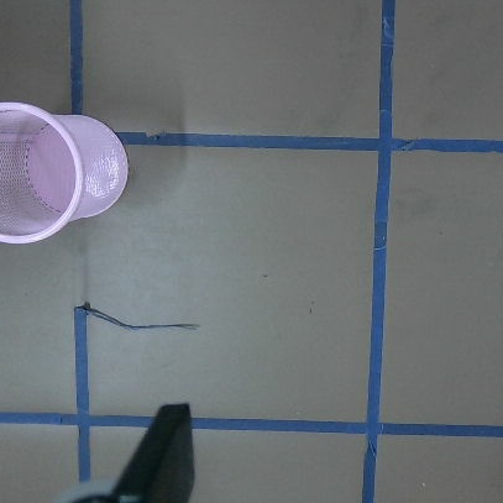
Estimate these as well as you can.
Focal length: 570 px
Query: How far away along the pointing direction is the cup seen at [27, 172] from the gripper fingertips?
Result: 303 millimetres
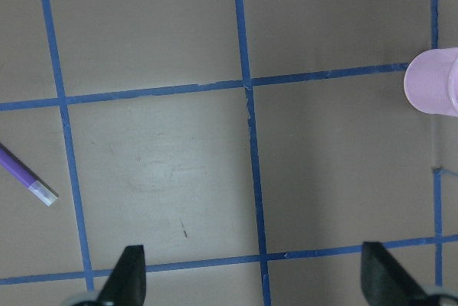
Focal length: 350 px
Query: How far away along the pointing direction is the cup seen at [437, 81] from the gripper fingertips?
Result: 234 millimetres
